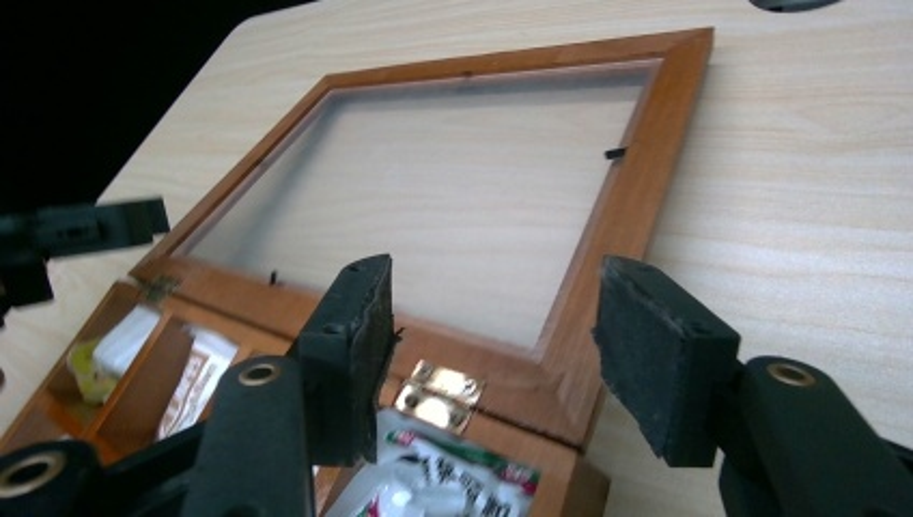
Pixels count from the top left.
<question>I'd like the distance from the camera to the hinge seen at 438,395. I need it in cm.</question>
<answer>13.6</answer>
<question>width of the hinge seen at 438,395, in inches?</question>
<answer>0.6</answer>
